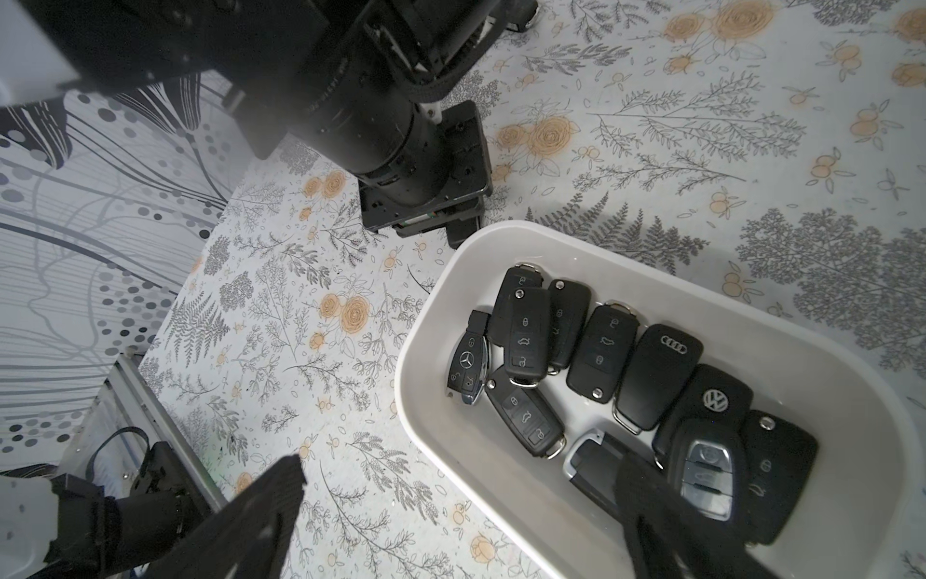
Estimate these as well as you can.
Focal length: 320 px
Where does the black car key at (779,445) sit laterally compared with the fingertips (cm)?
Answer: Right 18.0 centimeters.
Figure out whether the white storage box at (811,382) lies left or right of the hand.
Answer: Right.
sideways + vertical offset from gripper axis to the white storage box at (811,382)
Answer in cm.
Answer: Right 19.0 centimeters / down 3.2 centimeters.
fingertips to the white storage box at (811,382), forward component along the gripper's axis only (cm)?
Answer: 7.4 centimeters.
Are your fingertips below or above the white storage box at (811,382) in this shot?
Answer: Below.
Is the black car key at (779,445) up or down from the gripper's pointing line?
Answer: Down.
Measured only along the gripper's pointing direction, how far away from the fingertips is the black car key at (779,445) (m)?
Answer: 0.065 meters.
